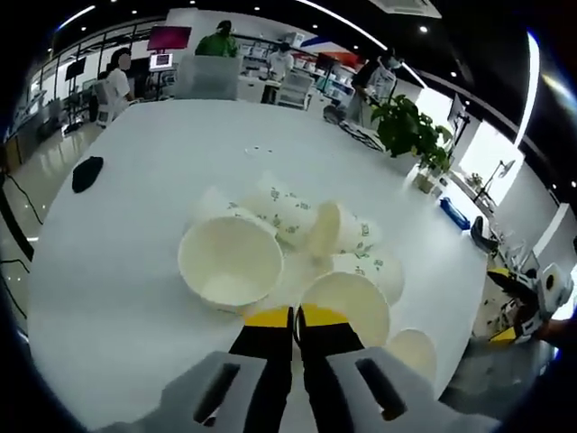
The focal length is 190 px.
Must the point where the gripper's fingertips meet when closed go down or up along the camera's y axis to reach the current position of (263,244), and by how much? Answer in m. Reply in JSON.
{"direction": "up", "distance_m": 0.030}

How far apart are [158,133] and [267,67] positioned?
159.79 inches

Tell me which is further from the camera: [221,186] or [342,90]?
[342,90]

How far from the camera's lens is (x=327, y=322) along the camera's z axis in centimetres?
8.1

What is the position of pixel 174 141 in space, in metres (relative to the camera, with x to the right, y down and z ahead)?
(-0.286, -0.181, 0.371)

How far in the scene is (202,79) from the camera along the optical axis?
3.181ft

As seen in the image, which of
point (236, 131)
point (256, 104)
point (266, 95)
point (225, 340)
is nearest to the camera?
point (225, 340)

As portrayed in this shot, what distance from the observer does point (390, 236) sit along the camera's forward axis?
0.340 metres

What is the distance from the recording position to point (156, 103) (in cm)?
59.3

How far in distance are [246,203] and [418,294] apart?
303mm

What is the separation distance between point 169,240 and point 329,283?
0.636 feet

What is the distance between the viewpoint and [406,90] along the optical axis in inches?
166.95

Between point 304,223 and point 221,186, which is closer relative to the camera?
point 304,223

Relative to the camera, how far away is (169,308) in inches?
5.69

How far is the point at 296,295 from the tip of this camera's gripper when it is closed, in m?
0.088

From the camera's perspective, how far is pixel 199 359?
0.121 m

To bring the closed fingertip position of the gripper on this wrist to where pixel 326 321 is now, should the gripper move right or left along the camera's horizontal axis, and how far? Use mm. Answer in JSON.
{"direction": "right", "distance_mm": 19}

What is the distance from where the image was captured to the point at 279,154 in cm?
44.9

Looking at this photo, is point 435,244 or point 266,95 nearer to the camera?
point 435,244

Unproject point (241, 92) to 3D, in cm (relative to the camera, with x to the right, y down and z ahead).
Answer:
(-71.6, -171.5, 217.5)

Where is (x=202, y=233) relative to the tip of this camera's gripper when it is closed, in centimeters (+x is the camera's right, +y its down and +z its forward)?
(-6.5, -3.8, 0.7)

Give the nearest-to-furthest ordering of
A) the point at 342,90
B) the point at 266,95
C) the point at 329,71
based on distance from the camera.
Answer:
the point at 266,95 → the point at 329,71 → the point at 342,90

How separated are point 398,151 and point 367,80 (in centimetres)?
107.4

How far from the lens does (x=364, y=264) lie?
18.4cm

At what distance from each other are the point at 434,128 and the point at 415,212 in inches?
15.65

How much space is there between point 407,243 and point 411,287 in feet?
0.376

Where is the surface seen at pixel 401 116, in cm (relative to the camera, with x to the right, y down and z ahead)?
(39.8, -36.3, 54.5)
